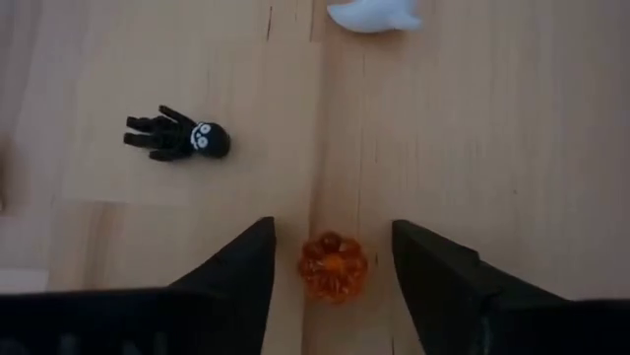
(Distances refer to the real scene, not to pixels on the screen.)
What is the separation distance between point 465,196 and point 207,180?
0.09 m

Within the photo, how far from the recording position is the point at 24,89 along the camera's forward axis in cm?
11.5

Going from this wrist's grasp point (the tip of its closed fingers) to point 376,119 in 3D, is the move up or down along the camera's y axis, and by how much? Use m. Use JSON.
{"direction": "up", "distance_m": 0.040}

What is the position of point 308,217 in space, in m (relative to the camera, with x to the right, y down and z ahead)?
(-0.003, 0.013, 0.109)

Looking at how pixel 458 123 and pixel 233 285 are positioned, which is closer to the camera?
pixel 233 285

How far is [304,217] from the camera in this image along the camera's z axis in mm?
109

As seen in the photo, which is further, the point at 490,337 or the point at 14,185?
the point at 14,185

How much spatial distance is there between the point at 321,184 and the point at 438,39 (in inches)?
2.65

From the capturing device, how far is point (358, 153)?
111mm

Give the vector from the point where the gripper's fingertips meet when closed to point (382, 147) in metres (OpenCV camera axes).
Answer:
(0.012, -0.030, 0.002)

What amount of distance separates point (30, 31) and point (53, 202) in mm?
65

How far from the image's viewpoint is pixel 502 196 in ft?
0.36

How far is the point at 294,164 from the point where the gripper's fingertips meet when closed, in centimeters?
3.0

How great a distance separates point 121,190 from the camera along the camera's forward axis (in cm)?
11.1

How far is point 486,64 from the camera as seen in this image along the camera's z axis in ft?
0.37

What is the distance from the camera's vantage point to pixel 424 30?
11.5cm

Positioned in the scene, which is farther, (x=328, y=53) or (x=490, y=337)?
(x=328, y=53)

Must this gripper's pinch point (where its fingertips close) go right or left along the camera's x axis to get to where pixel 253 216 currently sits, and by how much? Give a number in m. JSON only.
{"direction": "left", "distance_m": 0.032}

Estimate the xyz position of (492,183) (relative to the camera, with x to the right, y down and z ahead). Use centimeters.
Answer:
(6.0, 0.1, 10.9)

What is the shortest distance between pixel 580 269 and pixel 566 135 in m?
0.05

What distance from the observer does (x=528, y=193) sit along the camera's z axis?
0.356 ft

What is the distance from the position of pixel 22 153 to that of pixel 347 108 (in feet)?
0.39

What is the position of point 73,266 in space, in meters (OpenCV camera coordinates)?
(-0.084, 0.030, 0.109)

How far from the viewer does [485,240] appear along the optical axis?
0.11 meters
